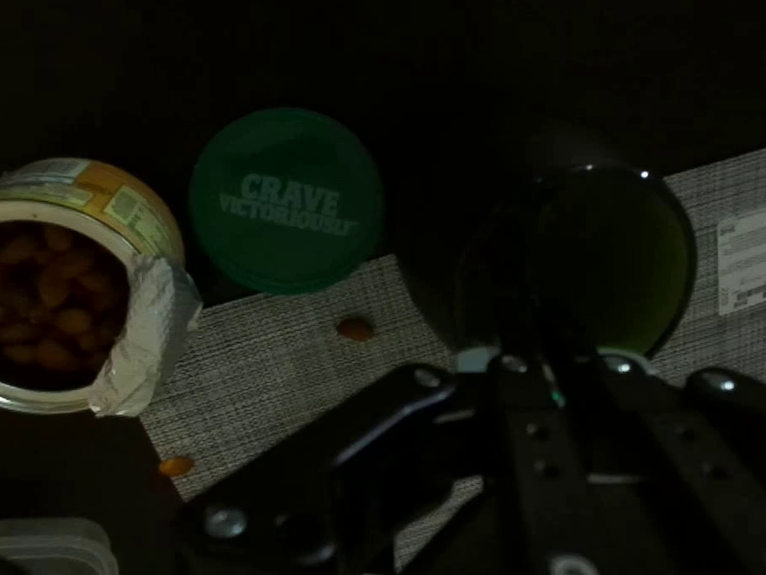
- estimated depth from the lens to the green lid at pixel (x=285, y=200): 27.6 cm
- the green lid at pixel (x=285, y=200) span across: 8.5 cm
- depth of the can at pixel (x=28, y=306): 24.0 cm
